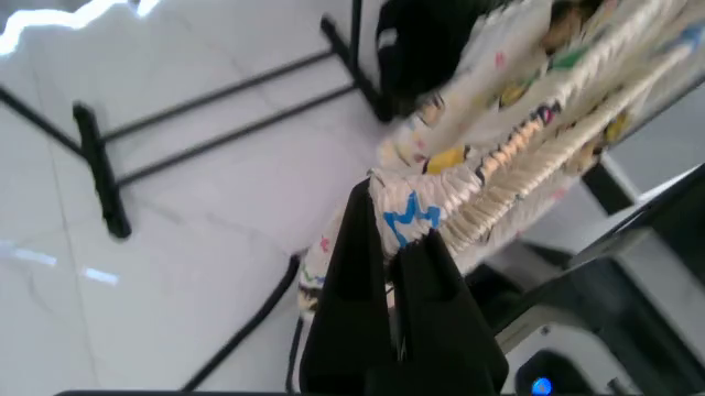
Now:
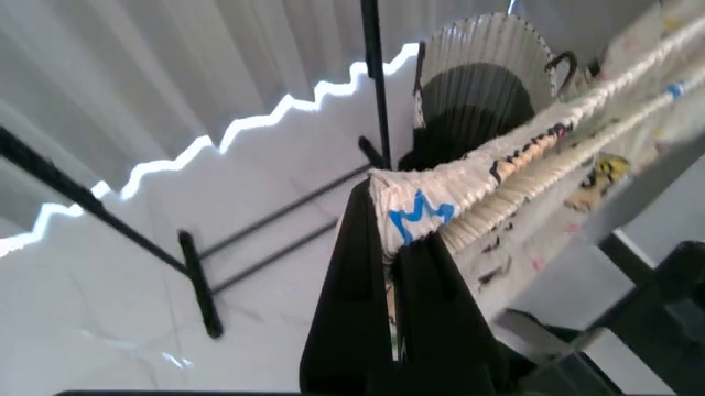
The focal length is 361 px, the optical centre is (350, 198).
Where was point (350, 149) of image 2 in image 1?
[308, 30]
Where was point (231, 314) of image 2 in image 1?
[142, 211]
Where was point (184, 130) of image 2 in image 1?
out of view
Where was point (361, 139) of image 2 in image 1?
[325, 19]
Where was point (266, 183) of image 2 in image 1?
[198, 58]
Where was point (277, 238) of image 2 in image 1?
[208, 126]
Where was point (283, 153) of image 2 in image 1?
[224, 25]
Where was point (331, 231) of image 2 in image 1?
[277, 125]
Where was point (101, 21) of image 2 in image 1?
out of view
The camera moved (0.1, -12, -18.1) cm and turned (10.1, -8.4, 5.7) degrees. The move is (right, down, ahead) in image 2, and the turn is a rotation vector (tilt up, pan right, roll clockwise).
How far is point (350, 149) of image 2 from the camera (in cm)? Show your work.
Same point in image 1: (308, 30)
Lens distortion: small
With the camera's turn undone = (308, 30) rotated by (-10.1, 8.4, -5.7) degrees = (350, 105)
Disparity in y = 105 − 149 = -44 px
Pixels from centre = 105 − 198 = -93 px
Depth = (focal length × move down − pixels from centre × move ahead) / disparity = (361 × (-12) − (-93) × (-18.1)) / (-44) = (-4332 − 1683.3) / (-44) = -6015.3 / (-44) = 136.7 cm
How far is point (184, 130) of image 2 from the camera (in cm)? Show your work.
Same point in image 1: out of view, so can't triangulate
Estimated depth ≈ 133.3 cm
